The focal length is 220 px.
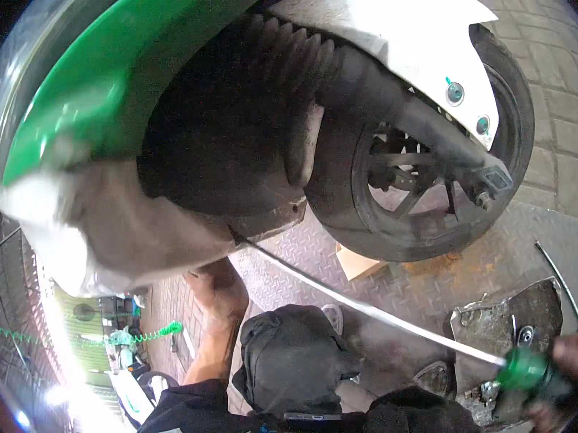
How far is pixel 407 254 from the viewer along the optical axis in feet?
1.21

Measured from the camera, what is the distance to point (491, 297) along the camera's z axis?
0.992ft

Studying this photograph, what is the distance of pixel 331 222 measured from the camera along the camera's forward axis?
0.32m

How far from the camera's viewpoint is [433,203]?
48.0cm

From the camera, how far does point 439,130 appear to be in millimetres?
148

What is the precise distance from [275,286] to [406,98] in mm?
805

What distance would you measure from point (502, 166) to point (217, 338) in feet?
1.45

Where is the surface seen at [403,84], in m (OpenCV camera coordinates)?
(0.085, -0.099, 0.129)

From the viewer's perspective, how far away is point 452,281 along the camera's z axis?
39.3cm

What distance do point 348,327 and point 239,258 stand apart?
26.01 inches

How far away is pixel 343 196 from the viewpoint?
28.5cm

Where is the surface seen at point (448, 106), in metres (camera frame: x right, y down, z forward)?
(0.123, -0.086, 0.124)

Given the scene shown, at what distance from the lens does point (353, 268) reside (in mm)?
514

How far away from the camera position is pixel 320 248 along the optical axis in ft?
2.33

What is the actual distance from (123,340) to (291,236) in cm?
701.7

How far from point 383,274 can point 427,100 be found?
48.5cm

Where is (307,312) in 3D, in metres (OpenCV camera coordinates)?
(0.021, 0.116, 0.250)
